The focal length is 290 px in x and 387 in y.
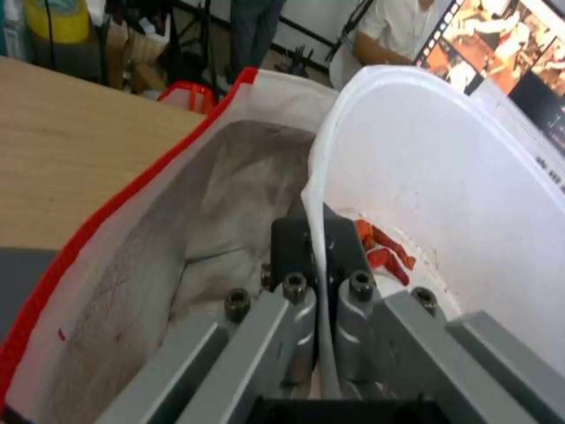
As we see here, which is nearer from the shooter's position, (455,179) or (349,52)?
(455,179)

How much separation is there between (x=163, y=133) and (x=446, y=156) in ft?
1.501

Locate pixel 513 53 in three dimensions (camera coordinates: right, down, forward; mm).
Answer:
(830, -428, 1014)

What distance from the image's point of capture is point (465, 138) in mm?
225

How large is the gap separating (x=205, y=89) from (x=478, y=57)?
1.190 m

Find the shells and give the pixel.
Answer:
[382, 249]

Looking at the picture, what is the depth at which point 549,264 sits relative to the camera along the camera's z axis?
215mm

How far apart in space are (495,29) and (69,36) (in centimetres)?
136.4

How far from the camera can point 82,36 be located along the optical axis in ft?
2.524

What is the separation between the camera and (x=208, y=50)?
195.4 centimetres

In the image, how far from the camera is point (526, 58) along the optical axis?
0.997m

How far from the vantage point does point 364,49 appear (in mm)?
1617

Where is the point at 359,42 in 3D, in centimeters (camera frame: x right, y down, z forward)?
(45.2, -74.1, 164.4)

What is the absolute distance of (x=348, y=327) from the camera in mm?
100

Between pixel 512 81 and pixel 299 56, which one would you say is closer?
pixel 512 81

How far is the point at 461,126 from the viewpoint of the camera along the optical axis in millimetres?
222

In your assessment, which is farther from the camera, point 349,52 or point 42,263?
point 349,52

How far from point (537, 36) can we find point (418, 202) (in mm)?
1141
